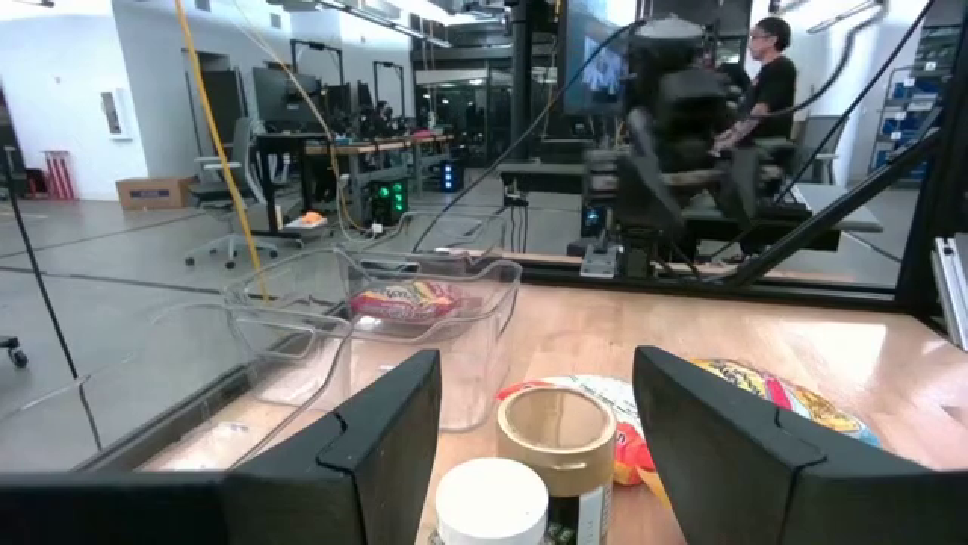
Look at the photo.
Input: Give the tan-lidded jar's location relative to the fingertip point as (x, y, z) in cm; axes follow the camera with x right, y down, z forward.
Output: [2.5, 5.6, 14.2]
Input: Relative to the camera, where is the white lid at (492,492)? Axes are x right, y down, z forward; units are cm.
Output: [0.2, 8.4, 19.2]
